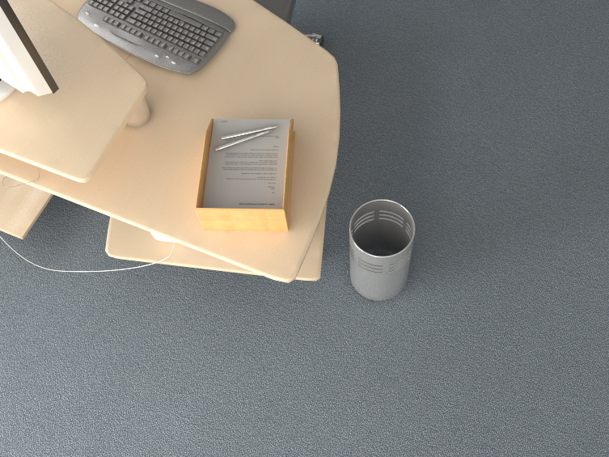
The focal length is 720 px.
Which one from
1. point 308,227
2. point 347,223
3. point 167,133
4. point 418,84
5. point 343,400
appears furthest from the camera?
point 418,84

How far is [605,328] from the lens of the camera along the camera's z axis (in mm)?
2450

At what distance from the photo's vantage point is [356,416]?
93.2 inches

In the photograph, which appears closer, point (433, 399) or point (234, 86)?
point (234, 86)

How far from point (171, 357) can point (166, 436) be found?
27 centimetres

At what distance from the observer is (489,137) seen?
2832 mm

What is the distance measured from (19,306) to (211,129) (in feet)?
3.90

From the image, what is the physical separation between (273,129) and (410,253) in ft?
2.22

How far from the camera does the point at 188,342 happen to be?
2.52 m

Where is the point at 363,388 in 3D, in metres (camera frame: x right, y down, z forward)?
(0.20, 0.54, 2.41)

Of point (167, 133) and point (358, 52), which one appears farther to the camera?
point (358, 52)

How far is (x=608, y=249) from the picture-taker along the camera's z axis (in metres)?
2.58

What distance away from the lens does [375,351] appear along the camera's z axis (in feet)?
8.09

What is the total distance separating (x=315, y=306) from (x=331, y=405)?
1.19ft

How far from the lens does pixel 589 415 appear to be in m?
2.32

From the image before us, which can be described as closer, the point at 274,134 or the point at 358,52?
the point at 274,134

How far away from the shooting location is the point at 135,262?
2.68 meters

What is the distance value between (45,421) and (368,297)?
3.91 ft

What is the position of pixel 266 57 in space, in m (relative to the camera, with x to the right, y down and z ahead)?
(-0.11, -0.51, 2.15)

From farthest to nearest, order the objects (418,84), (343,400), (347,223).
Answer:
(418,84) → (347,223) → (343,400)

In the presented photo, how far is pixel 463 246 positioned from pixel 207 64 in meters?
1.14

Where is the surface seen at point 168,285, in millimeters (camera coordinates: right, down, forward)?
(-500, 209, 2633)

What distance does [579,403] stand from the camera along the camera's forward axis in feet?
7.68
